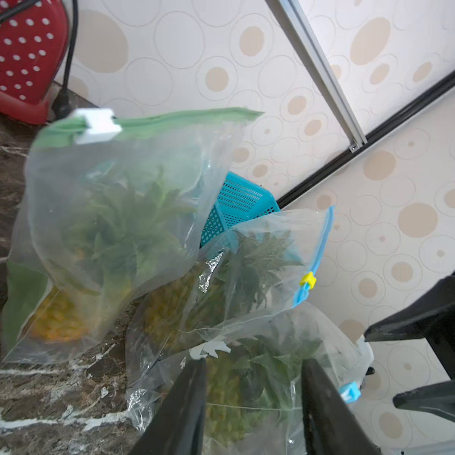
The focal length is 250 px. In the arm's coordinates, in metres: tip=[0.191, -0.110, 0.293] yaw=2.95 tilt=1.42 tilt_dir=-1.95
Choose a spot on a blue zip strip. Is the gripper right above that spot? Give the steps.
Blue zip strip: pixel (301, 294)
Going straight down, the gripper lands: below the picture
Offset right in the picture ≈ 0.071 m
Offset up in the picture ≈ 0.076 m
Picture right, in the arm's axes = (cos(yaw), sin(yaw)) = (cos(2.95), sin(2.95)) = (-0.982, 0.190)
Picture up, in the arm's axes = (-sin(yaw), cos(yaw)) = (-0.190, -0.982)
Move = offset right × picture right + offset up × picture up = 0.071 × (-0.982, 0.190) + 0.076 × (-0.190, -0.982) = (-0.084, -0.061) m
Target = tip + move = (0.191, -0.110) + (-0.084, -0.061) = (0.107, -0.171) m
Length of the move = √((-0.084)² + (-0.061)²) = 0.104 m
Lined up (within 0.02 m)? 0.104 ≥ 0.02, so no
